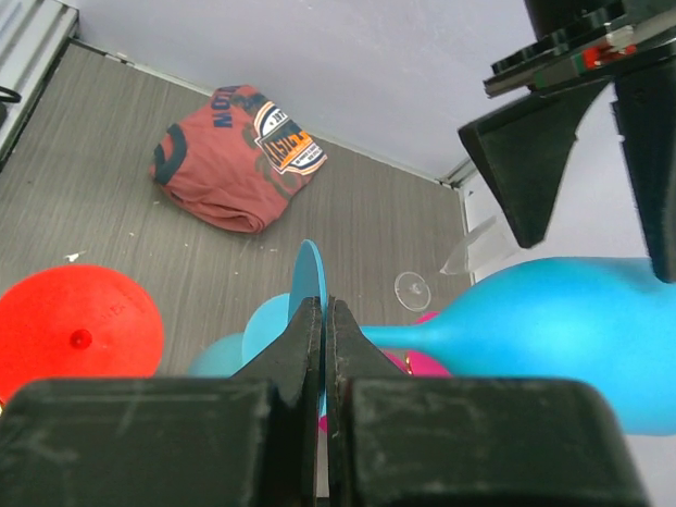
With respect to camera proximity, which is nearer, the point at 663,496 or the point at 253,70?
the point at 663,496

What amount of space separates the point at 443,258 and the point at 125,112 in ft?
1.813

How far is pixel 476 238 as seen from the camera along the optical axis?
545 millimetres

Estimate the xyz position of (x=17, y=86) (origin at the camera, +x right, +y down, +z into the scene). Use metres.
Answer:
(-0.406, -0.212, 0.531)

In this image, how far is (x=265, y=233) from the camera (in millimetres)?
608

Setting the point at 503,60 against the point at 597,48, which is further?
the point at 503,60

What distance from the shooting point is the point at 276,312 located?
0.845ft

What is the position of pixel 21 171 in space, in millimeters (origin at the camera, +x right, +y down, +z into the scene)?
(-372, -96, 490)

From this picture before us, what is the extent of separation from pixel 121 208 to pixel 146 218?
0.103 feet

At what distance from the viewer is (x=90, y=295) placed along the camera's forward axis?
206 millimetres

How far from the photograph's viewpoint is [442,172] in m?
0.908

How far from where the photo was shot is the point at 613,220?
586mm

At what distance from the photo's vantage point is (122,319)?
21.1 centimetres

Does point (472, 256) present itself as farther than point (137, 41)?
No

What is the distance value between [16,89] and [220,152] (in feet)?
0.855

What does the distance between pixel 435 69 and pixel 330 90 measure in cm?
17.6

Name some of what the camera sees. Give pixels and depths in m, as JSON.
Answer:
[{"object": "bowl", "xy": [575, 339], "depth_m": 0.161}]

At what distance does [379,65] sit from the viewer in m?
0.692
